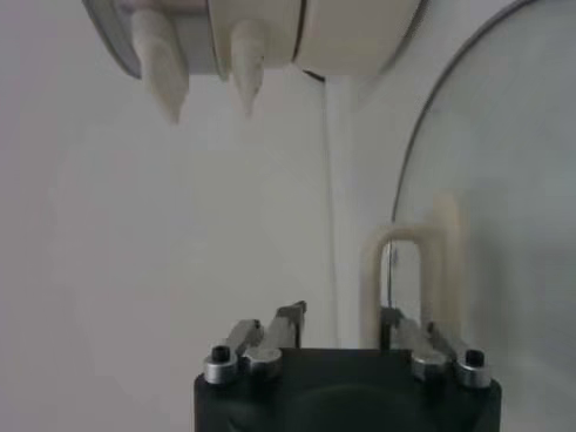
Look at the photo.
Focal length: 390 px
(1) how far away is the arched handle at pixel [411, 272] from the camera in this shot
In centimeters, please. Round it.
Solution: 31 cm
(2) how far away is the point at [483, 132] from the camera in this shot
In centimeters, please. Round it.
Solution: 21 cm
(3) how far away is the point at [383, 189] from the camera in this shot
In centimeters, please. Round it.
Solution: 37 cm
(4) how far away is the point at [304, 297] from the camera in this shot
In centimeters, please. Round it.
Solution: 58 cm
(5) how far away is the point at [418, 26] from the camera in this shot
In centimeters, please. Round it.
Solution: 27 cm
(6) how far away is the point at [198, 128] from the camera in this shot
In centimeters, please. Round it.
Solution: 59 cm
